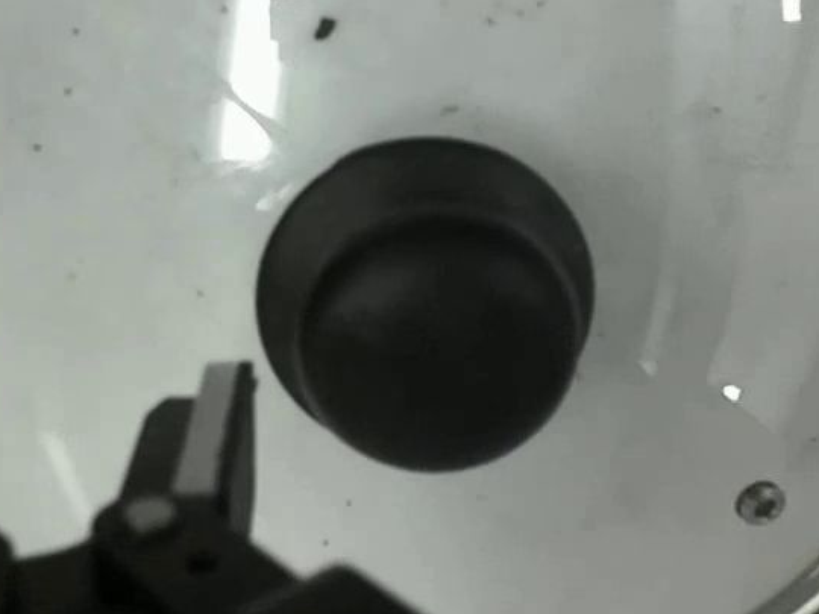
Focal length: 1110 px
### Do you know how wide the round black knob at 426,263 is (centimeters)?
6.4 cm

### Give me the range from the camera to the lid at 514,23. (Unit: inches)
8.6 in

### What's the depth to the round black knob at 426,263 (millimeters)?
194 mm

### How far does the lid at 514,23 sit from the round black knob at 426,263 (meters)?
0.056 m

